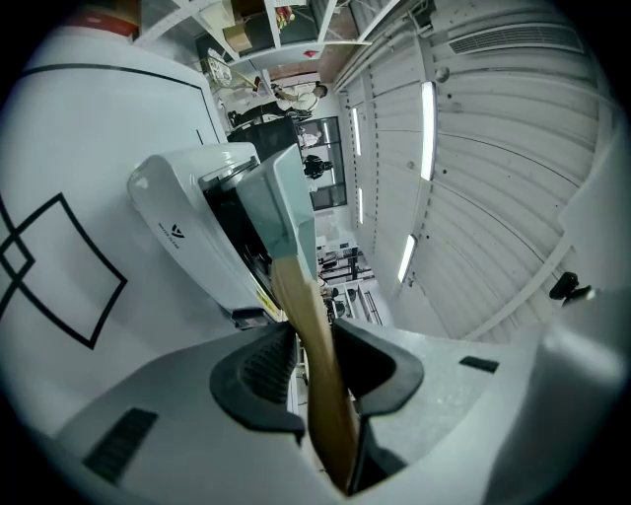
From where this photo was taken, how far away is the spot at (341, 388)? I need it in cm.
7.1 centimetres.

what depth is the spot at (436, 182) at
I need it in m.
1.790 metres.

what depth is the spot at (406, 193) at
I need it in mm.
2650 millimetres.

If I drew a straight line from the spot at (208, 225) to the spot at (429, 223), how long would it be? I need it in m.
2.985 metres.

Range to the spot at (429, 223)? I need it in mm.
2195 millimetres.

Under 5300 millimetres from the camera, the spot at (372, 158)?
Yes.

